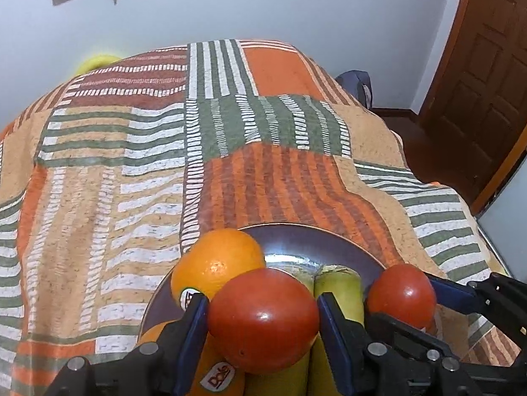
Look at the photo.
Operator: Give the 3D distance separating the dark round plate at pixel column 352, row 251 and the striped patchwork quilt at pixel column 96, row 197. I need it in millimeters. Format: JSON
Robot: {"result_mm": 250}
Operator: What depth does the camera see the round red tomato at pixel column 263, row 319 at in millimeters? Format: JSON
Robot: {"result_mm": 96}
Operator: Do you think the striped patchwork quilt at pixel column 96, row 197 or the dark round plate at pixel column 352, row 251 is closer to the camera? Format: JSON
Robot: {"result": "dark round plate"}
